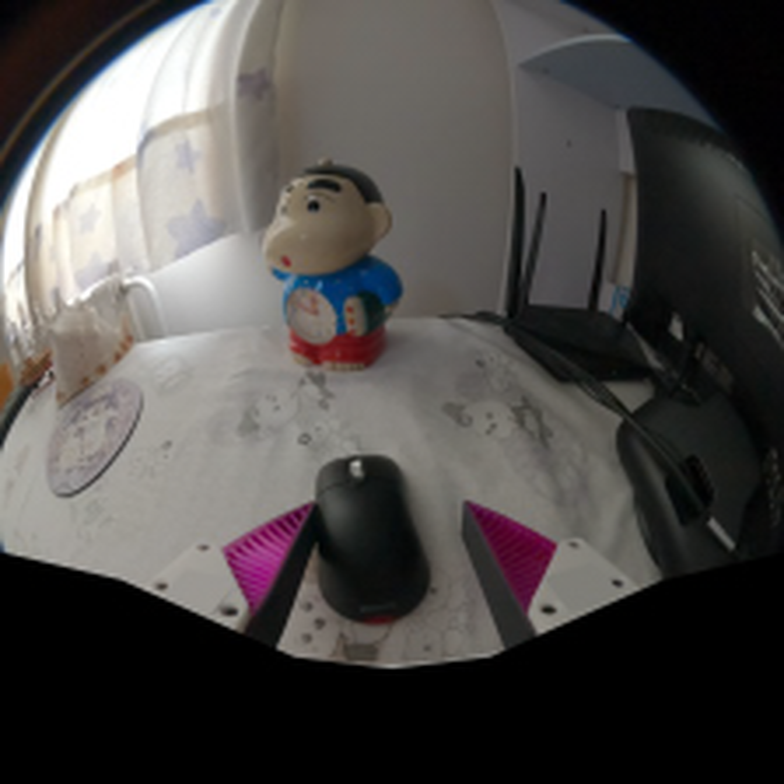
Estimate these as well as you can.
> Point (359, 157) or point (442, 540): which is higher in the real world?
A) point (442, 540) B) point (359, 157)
B
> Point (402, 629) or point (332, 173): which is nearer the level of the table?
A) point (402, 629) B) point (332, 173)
A
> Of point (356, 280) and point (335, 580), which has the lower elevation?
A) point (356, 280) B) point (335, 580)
B
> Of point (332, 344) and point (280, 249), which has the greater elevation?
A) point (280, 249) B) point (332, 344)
A
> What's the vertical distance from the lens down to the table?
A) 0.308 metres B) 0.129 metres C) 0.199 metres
C
